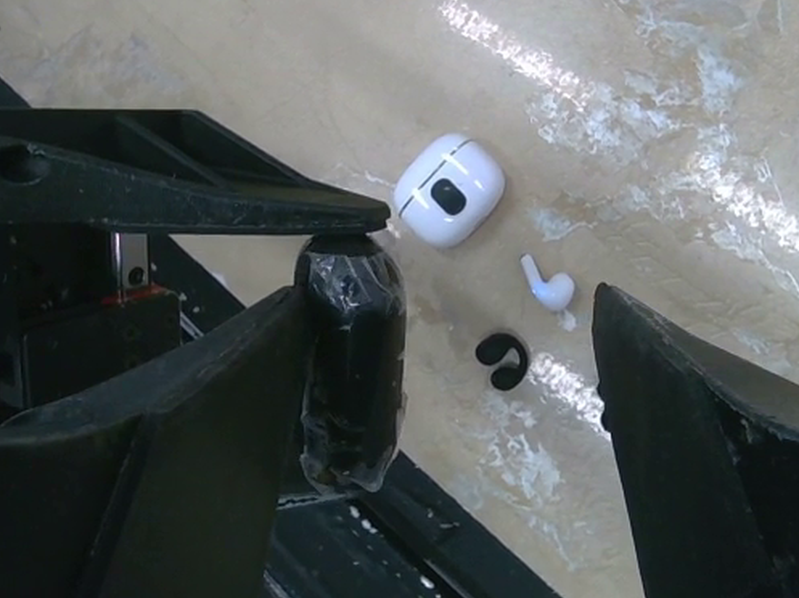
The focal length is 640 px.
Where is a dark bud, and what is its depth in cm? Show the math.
Location: (497, 360)
Edge pixels: (490, 334), (518, 381)
Apparent size = √((518 - 490)² + (381 - 334)²) = 55 px
Real size ≈ 2.6 cm
Depth = focal length · real size / apparent size = 640 · 2.6 / 55 = 30.3 cm
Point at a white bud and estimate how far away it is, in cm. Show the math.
Location: (547, 290)
Edge pixels: (524, 274), (571, 299)
Apparent size = √((571 - 524)² + (299 - 274)²) = 53 px
Real size ≈ 2.5 cm
Depth = focal length · real size / apparent size = 640 · 2.5 / 53 = 30.2 cm
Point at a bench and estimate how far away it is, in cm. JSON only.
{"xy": [701, 23], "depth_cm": 29.2}
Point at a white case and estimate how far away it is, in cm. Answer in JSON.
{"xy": [447, 190], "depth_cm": 30.1}
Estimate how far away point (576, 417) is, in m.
0.30
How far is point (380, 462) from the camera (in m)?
0.16
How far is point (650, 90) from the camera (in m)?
0.30
